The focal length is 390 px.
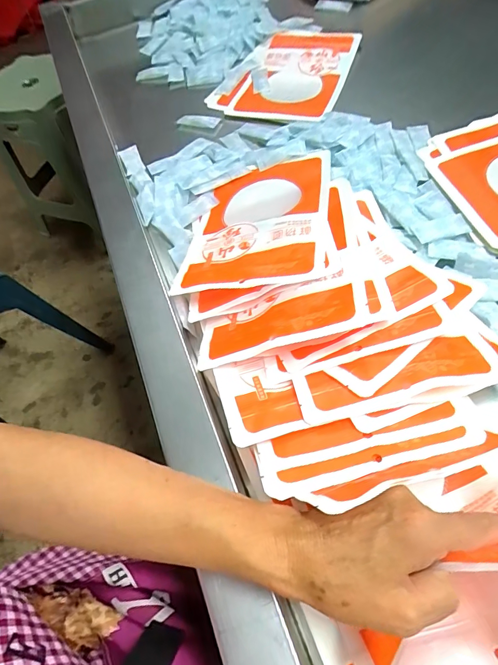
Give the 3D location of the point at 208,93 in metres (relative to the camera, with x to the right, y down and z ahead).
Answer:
(-0.073, -0.427, 0.706)

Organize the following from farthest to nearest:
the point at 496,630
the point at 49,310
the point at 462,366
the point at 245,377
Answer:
the point at 49,310 > the point at 245,377 > the point at 462,366 > the point at 496,630

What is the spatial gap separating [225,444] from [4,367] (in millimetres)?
1135

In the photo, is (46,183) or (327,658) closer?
(327,658)

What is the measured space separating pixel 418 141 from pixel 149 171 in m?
0.381

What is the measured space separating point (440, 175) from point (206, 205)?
300 millimetres

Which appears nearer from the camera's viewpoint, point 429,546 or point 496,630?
point 429,546

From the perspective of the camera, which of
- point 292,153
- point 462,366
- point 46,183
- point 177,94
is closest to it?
point 462,366

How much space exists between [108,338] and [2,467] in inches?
41.14

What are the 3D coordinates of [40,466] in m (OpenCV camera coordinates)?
(-0.136, 0.088, 0.258)

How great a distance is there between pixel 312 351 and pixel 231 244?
0.172 m

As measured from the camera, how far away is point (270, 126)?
0.604m

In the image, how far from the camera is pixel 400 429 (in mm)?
303

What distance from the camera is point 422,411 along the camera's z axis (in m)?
0.310

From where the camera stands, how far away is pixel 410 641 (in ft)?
0.807

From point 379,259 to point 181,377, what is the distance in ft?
0.761

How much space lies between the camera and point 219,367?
0.371 meters

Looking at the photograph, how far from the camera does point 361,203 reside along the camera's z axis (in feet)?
1.594

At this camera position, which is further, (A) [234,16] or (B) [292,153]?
(A) [234,16]

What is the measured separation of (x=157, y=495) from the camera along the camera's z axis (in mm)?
251

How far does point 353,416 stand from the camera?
1.014ft

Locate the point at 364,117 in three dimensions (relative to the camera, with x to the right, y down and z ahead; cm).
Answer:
(16.6, -30.8, 56.7)

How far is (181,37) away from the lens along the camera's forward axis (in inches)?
29.44
